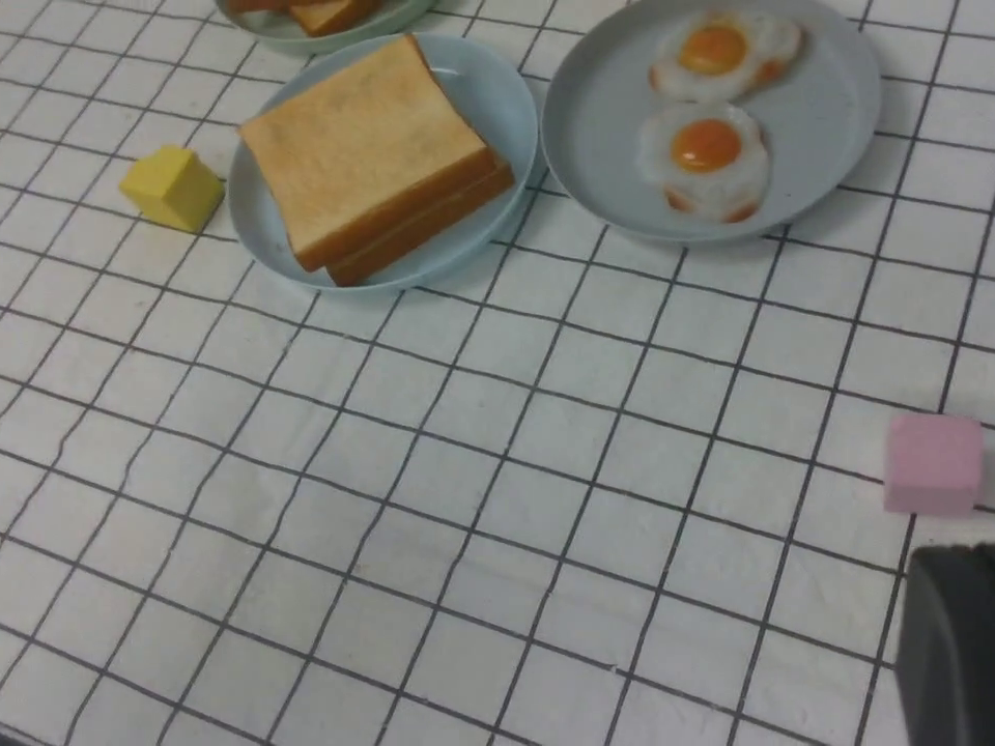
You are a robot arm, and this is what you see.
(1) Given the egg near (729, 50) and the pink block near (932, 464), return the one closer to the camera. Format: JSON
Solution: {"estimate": "pink block"}
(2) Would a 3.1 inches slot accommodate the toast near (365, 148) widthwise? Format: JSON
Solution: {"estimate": false}
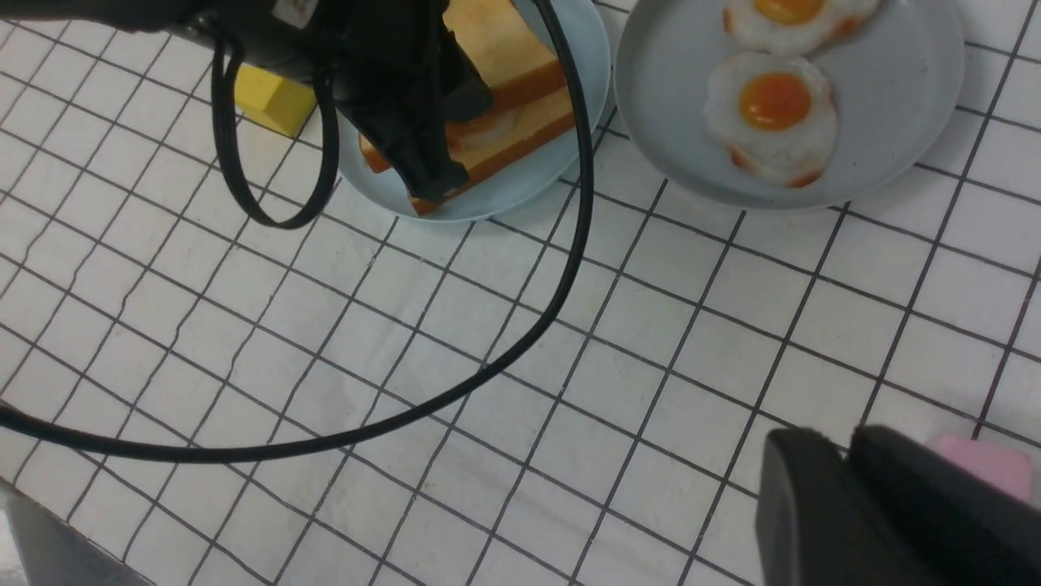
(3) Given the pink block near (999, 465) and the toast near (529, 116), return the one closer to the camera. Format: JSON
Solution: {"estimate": "pink block"}
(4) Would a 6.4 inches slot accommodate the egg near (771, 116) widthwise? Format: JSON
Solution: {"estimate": true}
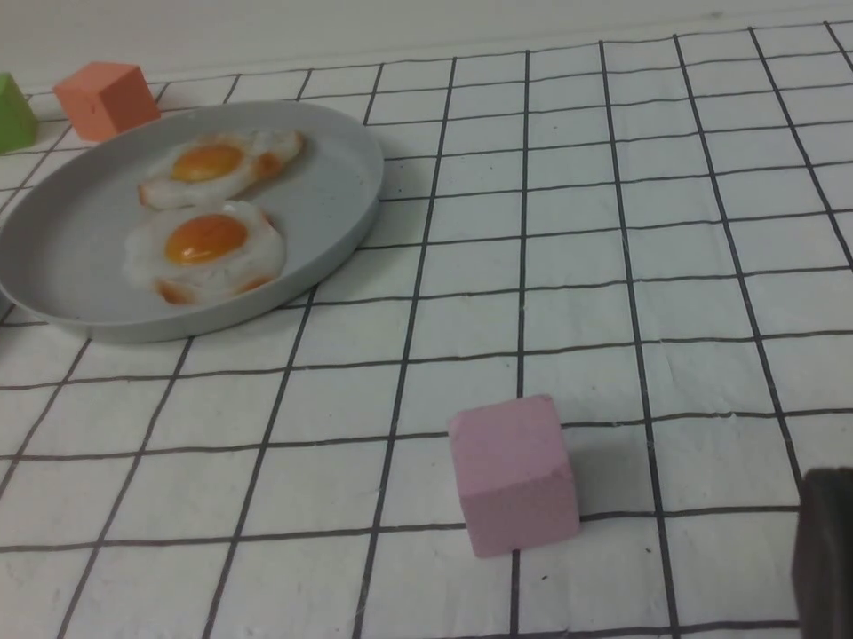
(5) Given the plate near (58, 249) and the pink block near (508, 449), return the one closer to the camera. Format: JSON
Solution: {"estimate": "pink block"}
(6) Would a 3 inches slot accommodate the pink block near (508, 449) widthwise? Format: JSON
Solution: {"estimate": true}
